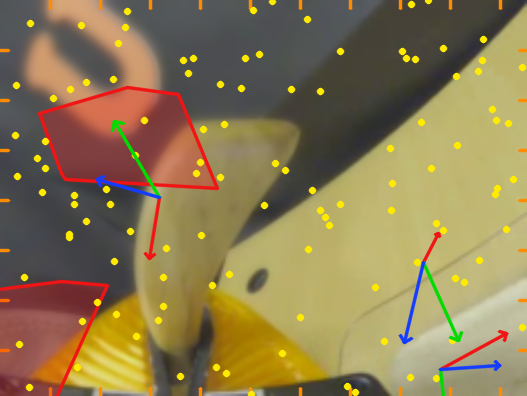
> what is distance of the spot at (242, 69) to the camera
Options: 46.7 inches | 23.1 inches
23.1 inches
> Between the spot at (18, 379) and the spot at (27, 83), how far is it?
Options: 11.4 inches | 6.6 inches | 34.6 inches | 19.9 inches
34.6 inches
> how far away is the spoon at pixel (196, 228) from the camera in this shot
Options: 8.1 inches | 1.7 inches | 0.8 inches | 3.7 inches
3.7 inches
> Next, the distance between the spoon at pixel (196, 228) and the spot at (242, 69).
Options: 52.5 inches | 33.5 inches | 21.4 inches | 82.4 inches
21.4 inches
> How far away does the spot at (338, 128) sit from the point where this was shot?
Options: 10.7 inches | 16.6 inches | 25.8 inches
25.8 inches
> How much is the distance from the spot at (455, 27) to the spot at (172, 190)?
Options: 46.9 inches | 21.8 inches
21.8 inches
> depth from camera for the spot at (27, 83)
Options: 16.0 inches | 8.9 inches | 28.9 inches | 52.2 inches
28.9 inches
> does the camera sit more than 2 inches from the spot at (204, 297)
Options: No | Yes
Yes
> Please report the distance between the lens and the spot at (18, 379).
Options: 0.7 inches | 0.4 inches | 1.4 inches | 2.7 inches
2.7 inches
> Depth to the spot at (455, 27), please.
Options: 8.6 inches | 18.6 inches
18.6 inches
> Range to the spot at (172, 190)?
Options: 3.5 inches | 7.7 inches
3.5 inches
